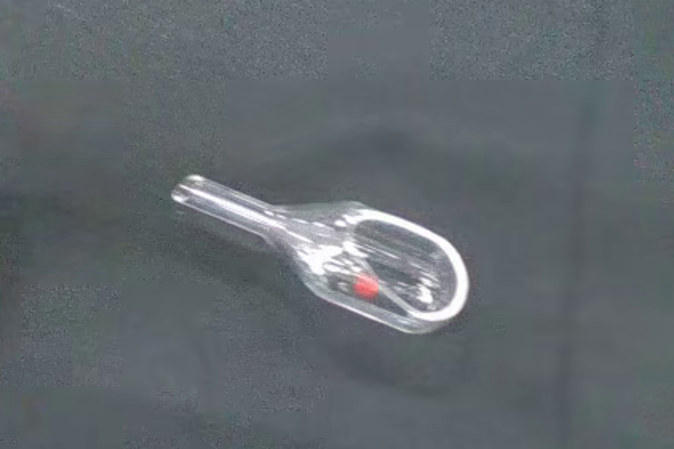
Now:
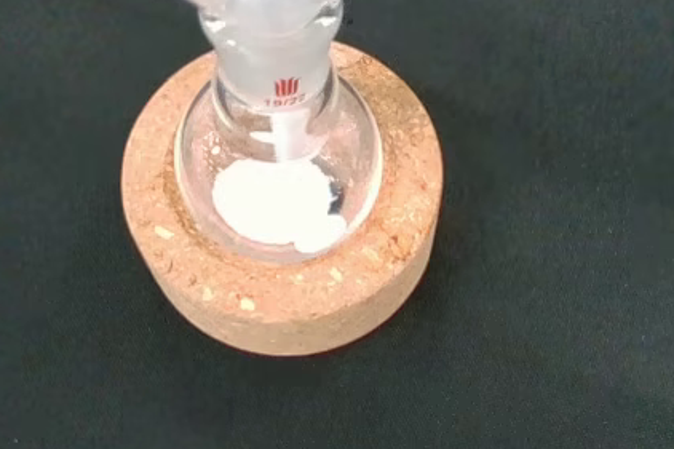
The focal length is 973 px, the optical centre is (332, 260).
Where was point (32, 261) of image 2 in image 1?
out of view
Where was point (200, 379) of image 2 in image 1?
out of view
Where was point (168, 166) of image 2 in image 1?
out of view
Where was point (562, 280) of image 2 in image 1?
[83, 317]
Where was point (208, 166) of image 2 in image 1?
out of view
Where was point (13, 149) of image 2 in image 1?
out of view
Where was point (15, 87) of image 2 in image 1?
out of view
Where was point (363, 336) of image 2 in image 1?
out of view
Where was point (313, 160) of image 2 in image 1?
out of view
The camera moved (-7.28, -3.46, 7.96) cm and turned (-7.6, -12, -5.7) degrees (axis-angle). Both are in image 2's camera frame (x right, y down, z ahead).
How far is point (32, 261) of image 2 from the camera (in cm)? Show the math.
In image 1: out of view, so can't triangulate
Estimated depth ~ 25.7 cm
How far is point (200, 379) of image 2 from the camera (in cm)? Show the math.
In image 1: out of view, so can't triangulate
Estimated depth ~ 24.5 cm
